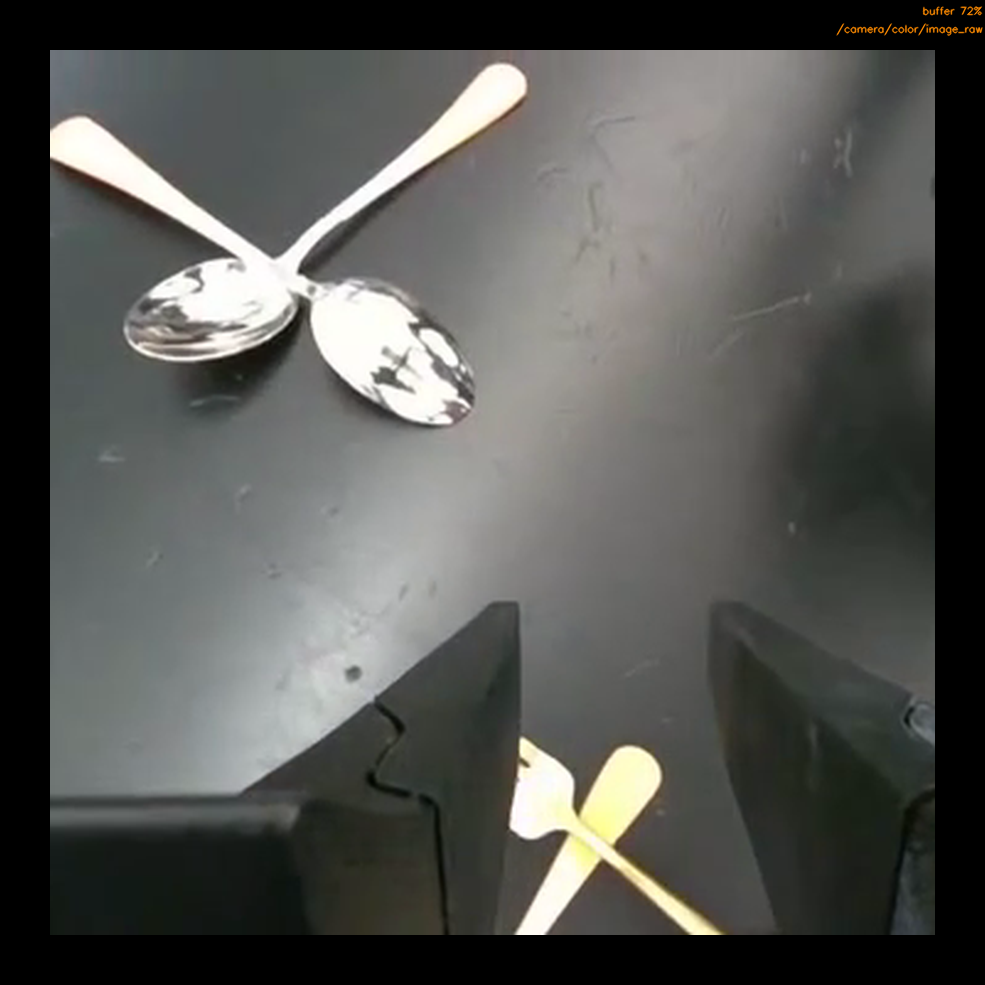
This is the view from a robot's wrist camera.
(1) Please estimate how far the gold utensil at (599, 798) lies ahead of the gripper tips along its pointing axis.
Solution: About 11.2 centimeters
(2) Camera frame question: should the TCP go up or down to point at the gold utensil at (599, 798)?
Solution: Down
